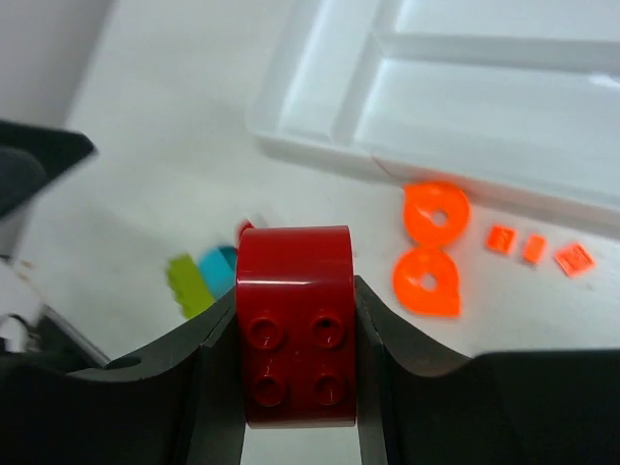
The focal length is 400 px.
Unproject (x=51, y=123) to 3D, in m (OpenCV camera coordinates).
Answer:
(-0.426, -0.179, 0.664)

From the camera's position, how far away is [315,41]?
1.278 feet

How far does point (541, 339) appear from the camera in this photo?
251 millimetres

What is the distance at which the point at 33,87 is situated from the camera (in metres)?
0.627

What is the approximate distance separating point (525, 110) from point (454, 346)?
0.173 meters

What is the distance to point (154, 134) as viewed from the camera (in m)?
0.491

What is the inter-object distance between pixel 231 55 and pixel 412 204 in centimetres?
28.6

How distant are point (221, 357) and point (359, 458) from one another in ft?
0.827

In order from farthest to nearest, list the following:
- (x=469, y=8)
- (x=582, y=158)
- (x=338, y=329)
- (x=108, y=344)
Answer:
(x=108, y=344)
(x=469, y=8)
(x=582, y=158)
(x=338, y=329)

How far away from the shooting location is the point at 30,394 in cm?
3.6

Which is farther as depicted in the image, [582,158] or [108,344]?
[108,344]

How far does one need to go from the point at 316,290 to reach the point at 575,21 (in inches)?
11.68

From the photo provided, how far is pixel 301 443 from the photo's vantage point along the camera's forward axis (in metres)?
0.318

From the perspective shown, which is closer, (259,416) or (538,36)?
(259,416)

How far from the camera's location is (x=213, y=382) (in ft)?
0.271

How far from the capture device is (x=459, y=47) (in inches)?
11.63

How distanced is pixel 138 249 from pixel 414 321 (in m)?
0.324

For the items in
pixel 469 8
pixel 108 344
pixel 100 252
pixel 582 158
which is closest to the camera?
pixel 582 158

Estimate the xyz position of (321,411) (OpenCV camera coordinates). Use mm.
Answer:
(3, 48, 107)

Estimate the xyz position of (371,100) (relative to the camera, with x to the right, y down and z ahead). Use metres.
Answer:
(0.052, -0.113, 0.342)

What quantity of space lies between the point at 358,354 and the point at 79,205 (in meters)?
0.547

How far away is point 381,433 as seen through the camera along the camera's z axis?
0.068m

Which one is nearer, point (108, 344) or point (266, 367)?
point (266, 367)
